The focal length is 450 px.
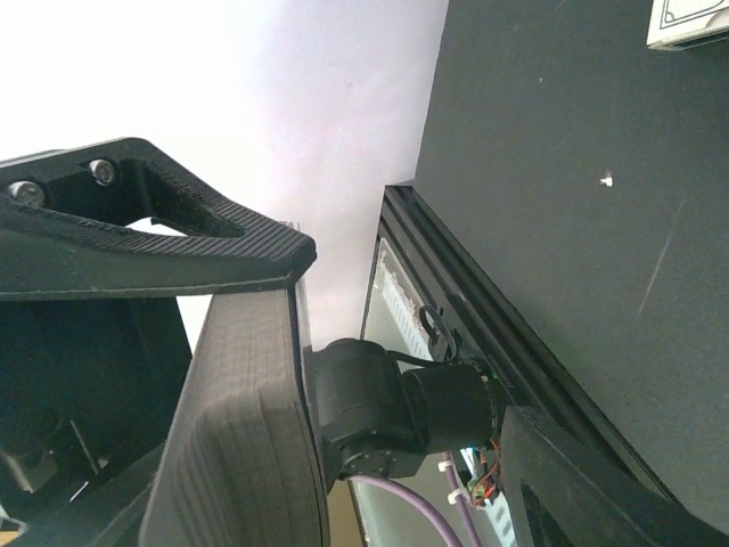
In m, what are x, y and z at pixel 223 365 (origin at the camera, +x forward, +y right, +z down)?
(0.067, -0.021, 0.014)

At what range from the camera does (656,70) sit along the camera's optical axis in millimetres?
207

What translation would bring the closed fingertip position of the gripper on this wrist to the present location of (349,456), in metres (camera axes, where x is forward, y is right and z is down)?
(0.178, -0.009, 0.078)

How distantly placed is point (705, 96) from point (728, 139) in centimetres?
2.2

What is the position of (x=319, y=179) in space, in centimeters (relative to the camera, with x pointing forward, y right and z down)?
(55.5, -5.0, -11.8)

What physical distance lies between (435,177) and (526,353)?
20.4 cm

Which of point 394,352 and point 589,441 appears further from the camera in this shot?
point 394,352

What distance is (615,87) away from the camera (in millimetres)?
229

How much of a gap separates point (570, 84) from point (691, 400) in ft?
0.595

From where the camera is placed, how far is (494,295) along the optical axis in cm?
34.8

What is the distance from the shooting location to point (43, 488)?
4.93 inches

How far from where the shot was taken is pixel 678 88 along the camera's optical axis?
197mm

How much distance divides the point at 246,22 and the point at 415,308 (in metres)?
0.339

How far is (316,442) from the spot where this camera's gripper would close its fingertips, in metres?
0.033

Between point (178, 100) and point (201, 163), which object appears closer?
point (178, 100)

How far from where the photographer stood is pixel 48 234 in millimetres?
86

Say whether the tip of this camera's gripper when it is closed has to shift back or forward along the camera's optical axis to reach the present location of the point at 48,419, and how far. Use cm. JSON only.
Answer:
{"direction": "forward", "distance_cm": 2.2}

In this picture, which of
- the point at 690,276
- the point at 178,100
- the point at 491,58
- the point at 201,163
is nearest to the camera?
the point at 690,276

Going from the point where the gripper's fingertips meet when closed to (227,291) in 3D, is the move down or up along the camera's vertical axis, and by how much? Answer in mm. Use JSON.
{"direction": "up", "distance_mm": 30}

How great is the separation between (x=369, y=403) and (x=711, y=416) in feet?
0.568

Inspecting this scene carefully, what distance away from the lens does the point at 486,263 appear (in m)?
0.354

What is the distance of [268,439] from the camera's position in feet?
0.199

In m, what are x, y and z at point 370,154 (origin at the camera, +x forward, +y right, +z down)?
(0.549, 0.013, -0.148)

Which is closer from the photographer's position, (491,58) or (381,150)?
(491,58)

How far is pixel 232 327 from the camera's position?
77 mm

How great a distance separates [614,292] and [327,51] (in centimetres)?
38.0

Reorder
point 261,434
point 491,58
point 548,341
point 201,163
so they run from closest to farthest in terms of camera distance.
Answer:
point 261,434 < point 548,341 < point 491,58 < point 201,163
